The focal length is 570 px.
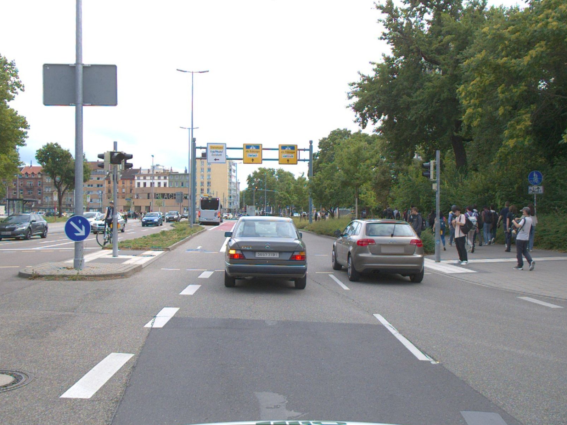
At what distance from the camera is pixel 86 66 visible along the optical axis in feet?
44.8

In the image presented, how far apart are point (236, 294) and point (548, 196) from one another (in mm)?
18927

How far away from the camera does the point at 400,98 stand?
39.6 m

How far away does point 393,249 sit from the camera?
41.1ft

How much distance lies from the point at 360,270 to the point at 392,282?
35.7 inches

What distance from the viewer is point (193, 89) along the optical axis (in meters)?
46.2

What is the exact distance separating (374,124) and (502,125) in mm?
16565

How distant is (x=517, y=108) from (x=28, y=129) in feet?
125

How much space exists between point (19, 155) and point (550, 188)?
49.3 m

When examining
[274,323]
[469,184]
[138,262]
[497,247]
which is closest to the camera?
[274,323]

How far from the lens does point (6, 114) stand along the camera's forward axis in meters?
44.3

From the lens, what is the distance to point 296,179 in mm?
59876

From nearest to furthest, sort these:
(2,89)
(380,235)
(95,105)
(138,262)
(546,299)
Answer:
(546,299) → (380,235) → (95,105) → (138,262) → (2,89)

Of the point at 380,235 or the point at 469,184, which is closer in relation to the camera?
the point at 380,235

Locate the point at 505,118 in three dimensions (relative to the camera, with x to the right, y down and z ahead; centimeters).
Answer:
(939, -380, 2443)

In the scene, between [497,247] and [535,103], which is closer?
[497,247]

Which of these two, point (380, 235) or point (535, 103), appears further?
point (535, 103)

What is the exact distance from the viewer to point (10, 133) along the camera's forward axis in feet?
149

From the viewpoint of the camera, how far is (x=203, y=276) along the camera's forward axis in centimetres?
1332

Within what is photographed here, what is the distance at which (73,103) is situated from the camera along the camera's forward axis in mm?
13618

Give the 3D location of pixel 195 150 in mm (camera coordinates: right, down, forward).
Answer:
(-7901, -5330, 51281)

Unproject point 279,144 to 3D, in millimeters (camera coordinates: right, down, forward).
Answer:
(-408, -5951, 52516)

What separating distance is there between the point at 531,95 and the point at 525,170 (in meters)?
3.85
